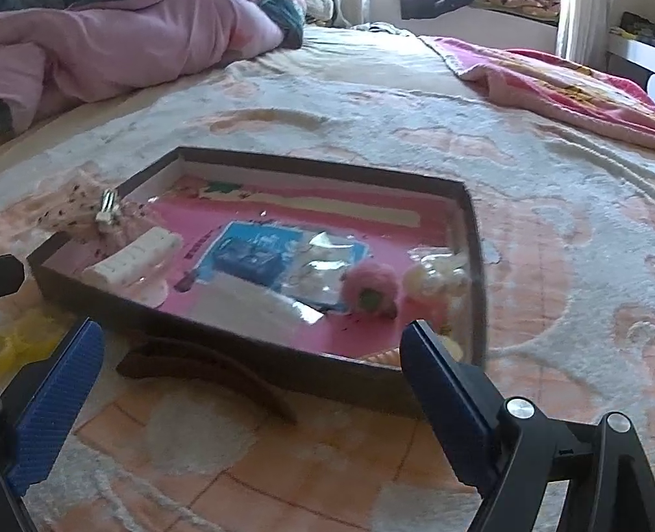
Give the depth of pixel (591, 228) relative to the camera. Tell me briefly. Close to 0.376 meters.
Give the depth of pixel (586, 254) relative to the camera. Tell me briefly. Close to 0.337 meters.
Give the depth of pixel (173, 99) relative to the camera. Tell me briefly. Close to 0.617 meters.
